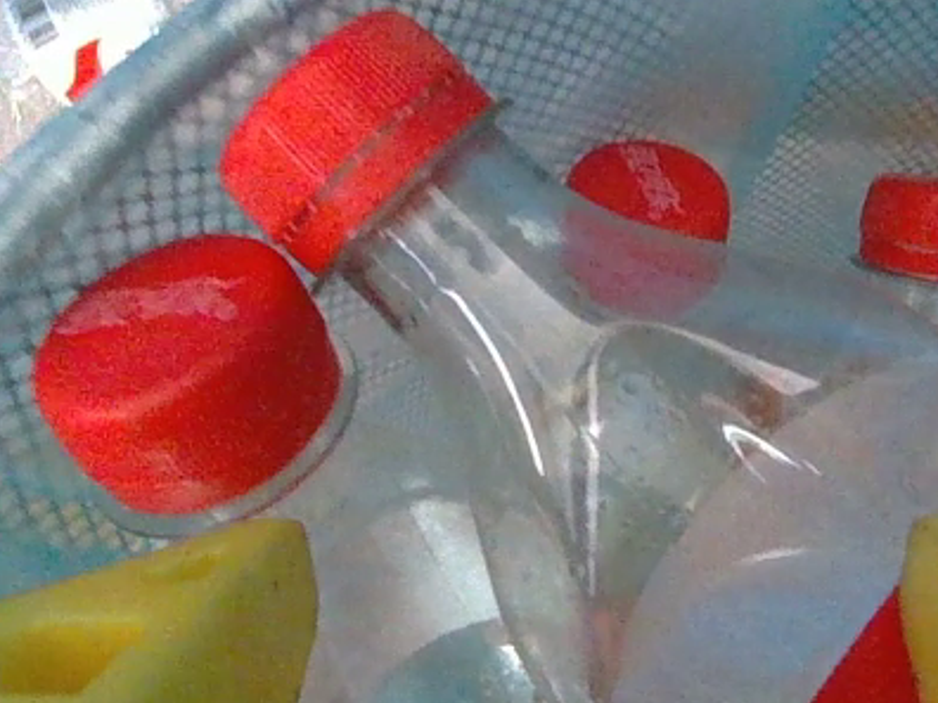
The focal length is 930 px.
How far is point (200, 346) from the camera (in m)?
0.093
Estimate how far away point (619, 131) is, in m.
0.164
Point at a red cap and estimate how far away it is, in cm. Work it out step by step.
Position in the image: (361, 114)
Edges: (254, 221), (436, 41)
Span in the image = sqrt((436 - 254)^2 + (221 - 41)^2) = 256 px
True span: about 2.9 cm
Depth = focal length * true span / span in the image = 930 * 2.9 / 256 = 10.5 cm
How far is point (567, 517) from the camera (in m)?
0.104
